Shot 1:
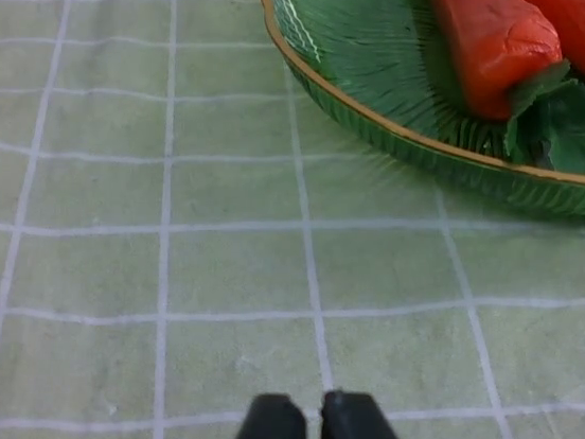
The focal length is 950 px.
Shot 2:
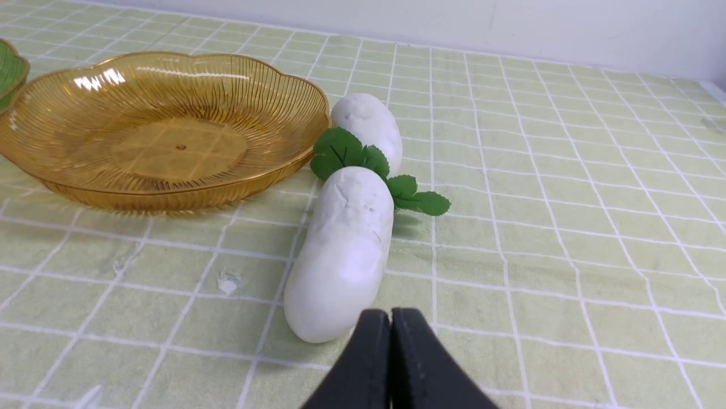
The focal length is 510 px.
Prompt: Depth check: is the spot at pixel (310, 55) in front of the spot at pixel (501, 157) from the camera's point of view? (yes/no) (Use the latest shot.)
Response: No

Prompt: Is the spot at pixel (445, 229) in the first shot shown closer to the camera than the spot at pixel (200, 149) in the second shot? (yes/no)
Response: Yes

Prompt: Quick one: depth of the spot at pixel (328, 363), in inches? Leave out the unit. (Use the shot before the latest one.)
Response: 10.9

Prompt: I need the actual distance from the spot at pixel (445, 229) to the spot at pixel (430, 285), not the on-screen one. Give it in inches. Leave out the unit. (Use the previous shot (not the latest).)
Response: 1.1

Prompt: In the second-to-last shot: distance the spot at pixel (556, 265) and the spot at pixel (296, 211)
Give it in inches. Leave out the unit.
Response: 3.5

